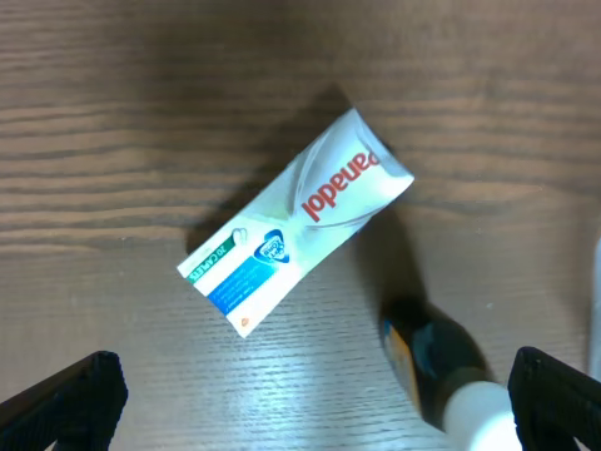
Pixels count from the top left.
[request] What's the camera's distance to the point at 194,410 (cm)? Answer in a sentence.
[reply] The camera is 23.8 centimetres from the point at 194,410.
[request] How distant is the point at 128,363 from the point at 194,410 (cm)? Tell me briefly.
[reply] Around 4.7 centimetres.
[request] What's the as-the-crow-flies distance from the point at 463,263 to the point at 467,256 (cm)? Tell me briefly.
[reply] Somewhere around 0.5 centimetres.
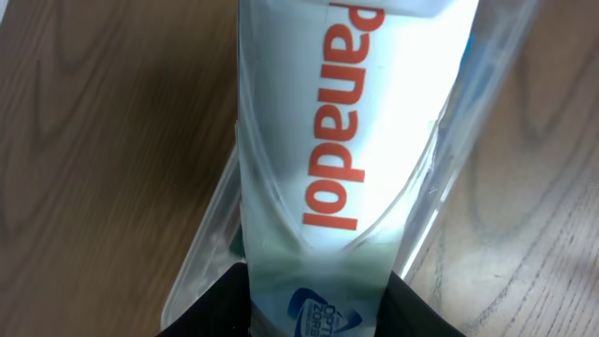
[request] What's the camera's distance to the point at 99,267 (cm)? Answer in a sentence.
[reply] The camera is 32.8 centimetres from the point at 99,267.
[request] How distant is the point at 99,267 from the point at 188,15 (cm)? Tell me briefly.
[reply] Around 28.8 centimetres.
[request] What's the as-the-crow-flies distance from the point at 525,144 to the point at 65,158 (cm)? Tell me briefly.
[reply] Somewhere around 46.7 centimetres.
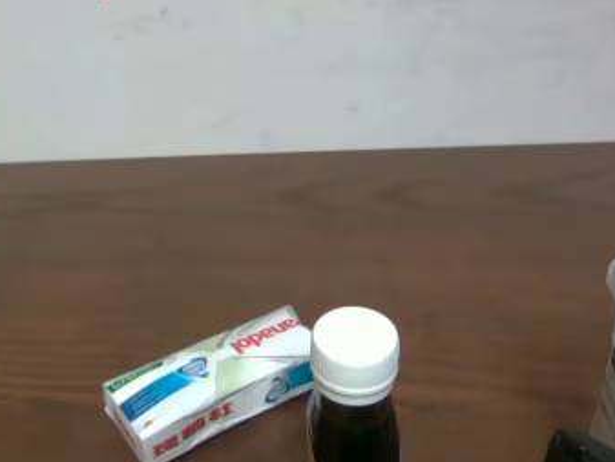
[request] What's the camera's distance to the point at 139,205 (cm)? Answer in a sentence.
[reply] The camera is 53.4 centimetres from the point at 139,205.
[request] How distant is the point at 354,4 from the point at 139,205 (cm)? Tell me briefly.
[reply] Around 26.8 centimetres.
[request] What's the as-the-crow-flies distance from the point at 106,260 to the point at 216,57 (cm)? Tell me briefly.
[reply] Somewhere around 23.8 centimetres.
